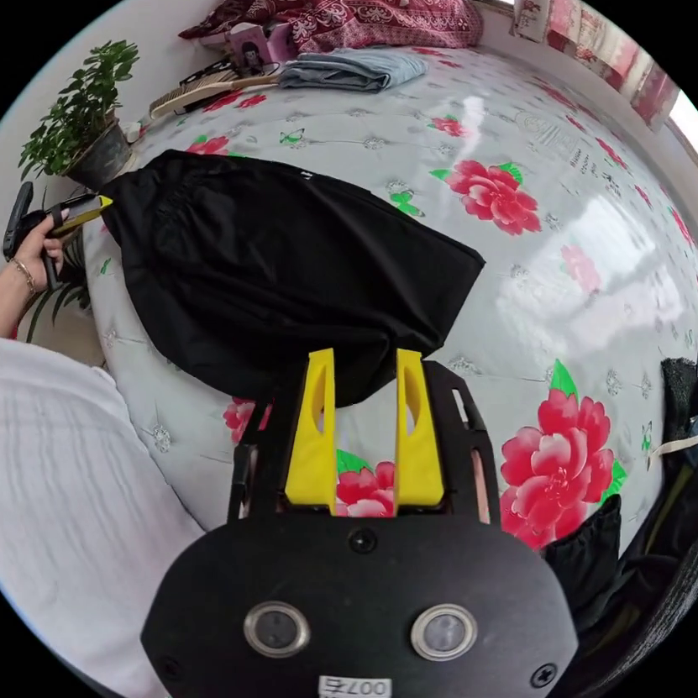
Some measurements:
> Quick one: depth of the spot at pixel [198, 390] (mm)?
233 mm.
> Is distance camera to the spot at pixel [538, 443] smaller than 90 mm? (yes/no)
No.
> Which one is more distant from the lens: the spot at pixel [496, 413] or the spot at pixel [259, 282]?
The spot at pixel [259, 282].
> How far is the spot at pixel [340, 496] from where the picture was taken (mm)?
203 mm.
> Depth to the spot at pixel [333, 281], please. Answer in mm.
236 mm.
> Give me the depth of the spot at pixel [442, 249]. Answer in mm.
231 mm.
